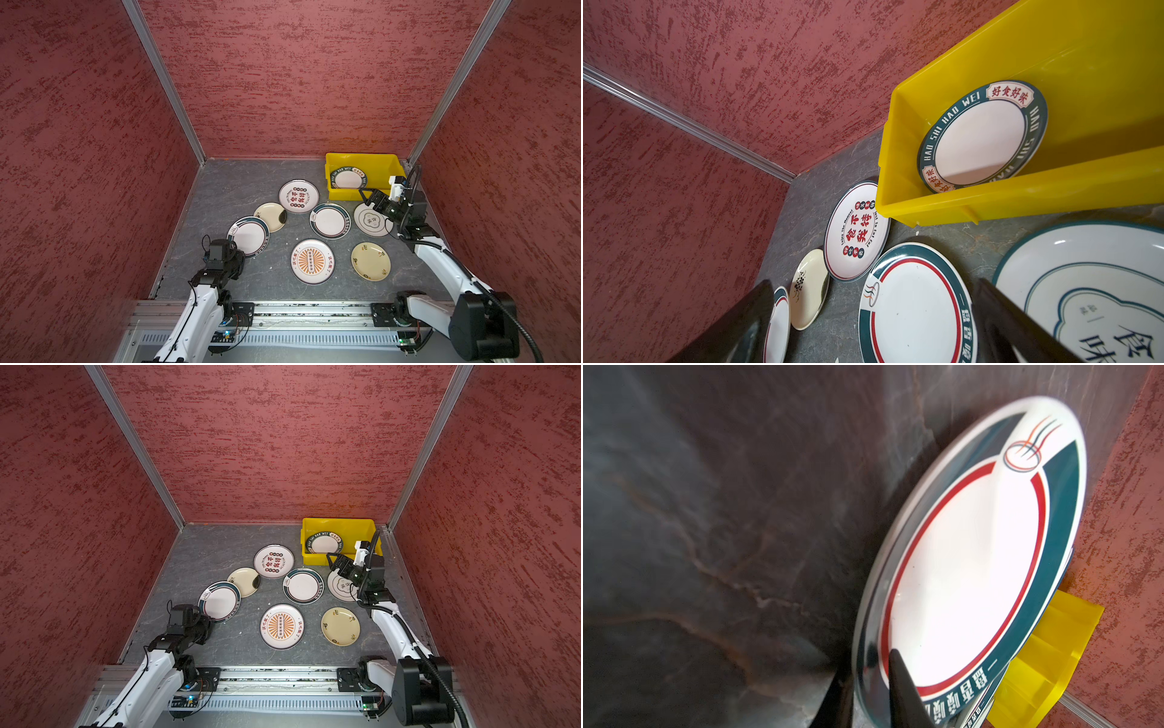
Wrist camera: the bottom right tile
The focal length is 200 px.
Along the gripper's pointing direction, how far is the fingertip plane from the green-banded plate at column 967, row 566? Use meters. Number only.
0.037

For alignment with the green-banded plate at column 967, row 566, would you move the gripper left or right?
right

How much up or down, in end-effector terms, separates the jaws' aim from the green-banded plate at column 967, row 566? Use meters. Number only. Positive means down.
-0.025

